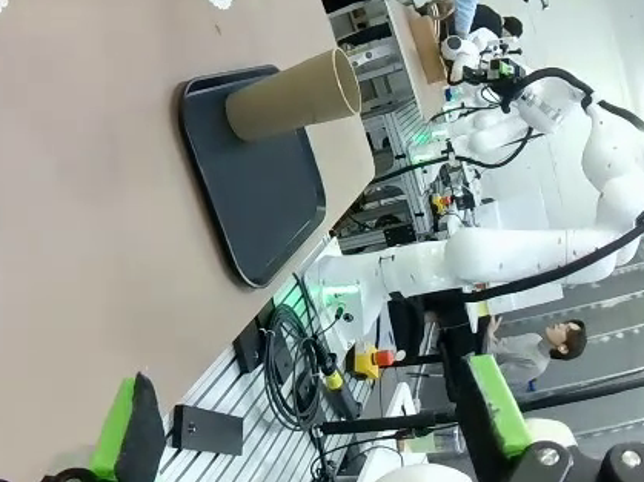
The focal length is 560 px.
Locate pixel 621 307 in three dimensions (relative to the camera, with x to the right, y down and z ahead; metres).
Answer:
(2.824, 0.653, 4.679)

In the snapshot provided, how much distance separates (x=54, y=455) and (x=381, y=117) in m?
2.413

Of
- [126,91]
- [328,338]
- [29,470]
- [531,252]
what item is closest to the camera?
[29,470]

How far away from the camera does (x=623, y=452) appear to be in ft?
0.302

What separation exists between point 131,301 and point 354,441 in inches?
35.92

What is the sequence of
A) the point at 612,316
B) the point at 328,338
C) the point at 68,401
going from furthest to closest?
the point at 612,316 > the point at 328,338 > the point at 68,401

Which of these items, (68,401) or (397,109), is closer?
(68,401)

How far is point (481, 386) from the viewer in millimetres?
121

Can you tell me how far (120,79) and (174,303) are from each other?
0.753 ft

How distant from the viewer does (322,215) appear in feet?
2.935

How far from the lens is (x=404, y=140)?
2.595 m

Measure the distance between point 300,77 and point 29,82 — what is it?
329mm

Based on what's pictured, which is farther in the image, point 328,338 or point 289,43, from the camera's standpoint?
point 328,338

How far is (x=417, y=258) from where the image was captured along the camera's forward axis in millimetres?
1152

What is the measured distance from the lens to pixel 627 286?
4.857 metres

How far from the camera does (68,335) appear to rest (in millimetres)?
395

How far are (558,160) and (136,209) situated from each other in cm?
508.5

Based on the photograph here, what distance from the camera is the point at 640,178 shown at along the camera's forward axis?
1.045 metres

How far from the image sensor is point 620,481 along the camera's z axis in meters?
0.085

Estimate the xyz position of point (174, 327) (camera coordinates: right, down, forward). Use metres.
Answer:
(-0.142, 0.085, 0.520)

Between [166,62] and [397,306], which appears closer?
[166,62]

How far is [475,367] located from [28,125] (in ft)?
1.287

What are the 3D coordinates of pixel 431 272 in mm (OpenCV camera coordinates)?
(227, 66, 1136)
